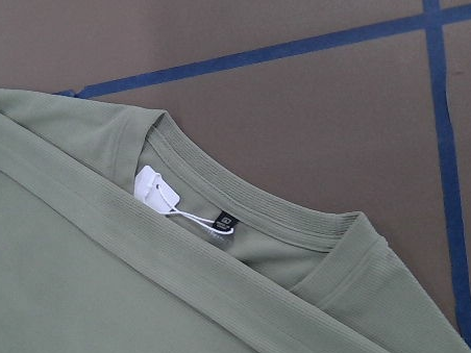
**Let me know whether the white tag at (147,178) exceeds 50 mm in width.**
no

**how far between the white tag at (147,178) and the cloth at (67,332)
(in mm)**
137 mm

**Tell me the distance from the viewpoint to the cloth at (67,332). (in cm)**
38.0 cm

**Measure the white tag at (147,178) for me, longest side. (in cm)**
3.8 cm

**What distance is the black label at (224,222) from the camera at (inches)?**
13.6 in

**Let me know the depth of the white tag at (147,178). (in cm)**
36.4 cm

